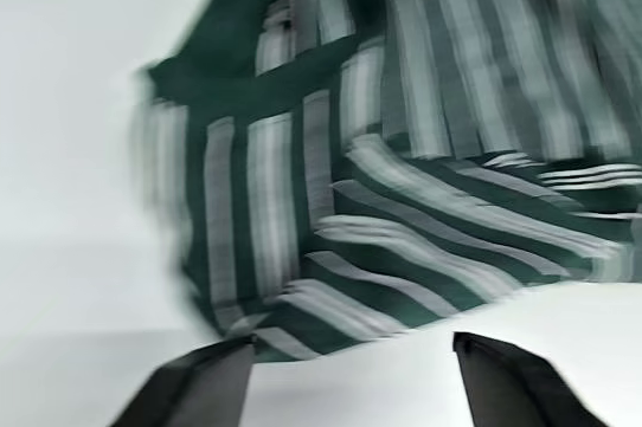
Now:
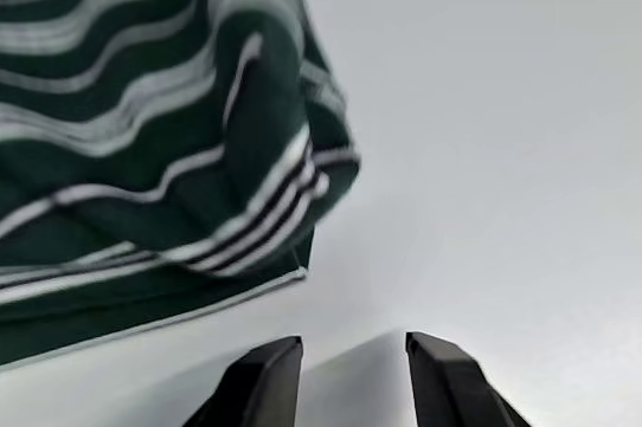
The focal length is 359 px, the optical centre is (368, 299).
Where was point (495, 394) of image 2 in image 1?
on the gripper
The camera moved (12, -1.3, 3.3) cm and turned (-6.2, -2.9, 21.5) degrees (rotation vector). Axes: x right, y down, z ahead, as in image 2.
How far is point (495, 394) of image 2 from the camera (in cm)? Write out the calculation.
Same point in image 1: it moves with the camera, so can't triangulate
Depth by eye ≈ 6.8 cm
